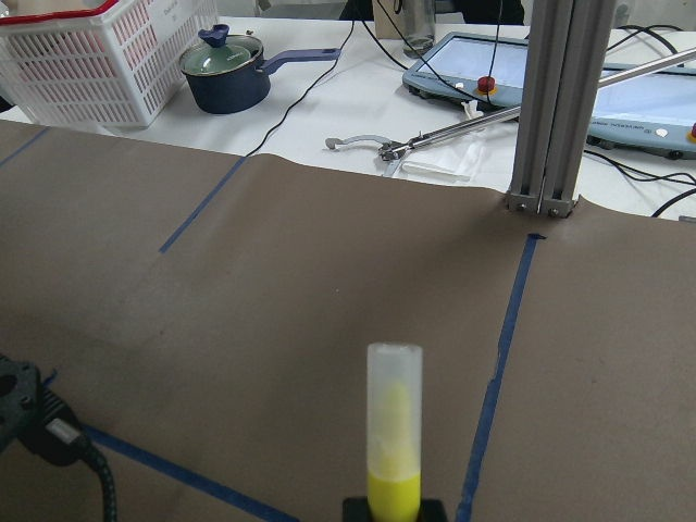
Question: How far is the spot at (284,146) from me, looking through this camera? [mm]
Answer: 899 millimeters

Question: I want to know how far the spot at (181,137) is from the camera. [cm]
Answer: 96.5 centimeters

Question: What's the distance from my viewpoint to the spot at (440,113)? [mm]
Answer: 896 millimeters

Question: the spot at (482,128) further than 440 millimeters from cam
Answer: Yes

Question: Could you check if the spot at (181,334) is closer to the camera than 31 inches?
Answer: Yes

